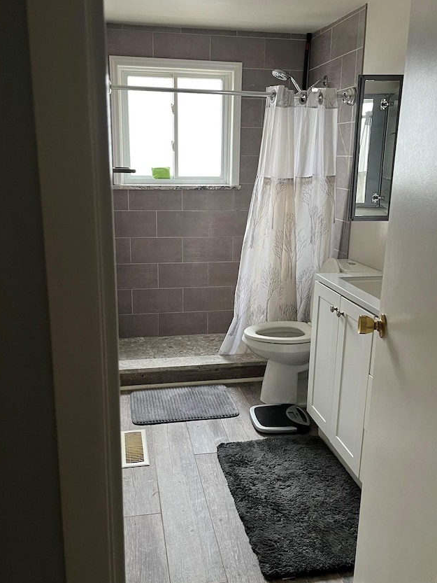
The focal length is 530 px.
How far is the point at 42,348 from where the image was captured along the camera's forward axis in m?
0.74

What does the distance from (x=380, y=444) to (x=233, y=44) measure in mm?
3317

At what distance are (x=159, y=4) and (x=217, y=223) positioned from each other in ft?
5.24

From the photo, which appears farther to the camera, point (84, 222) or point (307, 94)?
point (307, 94)

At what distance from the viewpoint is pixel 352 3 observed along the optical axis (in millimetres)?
3153

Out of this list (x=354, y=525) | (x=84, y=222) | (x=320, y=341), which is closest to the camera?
(x=84, y=222)

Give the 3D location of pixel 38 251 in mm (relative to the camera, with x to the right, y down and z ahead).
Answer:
(-243, -54, 716)

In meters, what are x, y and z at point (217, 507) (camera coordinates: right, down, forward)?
(-0.01, 0.97, 2.38)

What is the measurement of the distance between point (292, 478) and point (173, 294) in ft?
6.84

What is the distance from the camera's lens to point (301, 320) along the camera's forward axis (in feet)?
11.8

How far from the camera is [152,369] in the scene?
359 cm

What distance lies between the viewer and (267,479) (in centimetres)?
257

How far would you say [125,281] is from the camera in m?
4.21

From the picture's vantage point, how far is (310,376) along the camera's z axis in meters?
2.96

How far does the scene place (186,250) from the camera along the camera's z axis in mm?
4247

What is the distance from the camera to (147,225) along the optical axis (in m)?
4.13

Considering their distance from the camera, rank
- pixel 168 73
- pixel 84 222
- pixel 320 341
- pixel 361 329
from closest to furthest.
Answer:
pixel 84 222, pixel 361 329, pixel 320 341, pixel 168 73

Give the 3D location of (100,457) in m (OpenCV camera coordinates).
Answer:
(-0.18, 0.25, 0.79)

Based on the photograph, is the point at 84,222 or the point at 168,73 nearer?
the point at 84,222

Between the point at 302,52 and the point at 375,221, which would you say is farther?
the point at 302,52

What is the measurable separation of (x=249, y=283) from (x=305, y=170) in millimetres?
836

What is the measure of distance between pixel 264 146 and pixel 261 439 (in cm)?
182

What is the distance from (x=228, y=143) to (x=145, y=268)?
3.87 ft
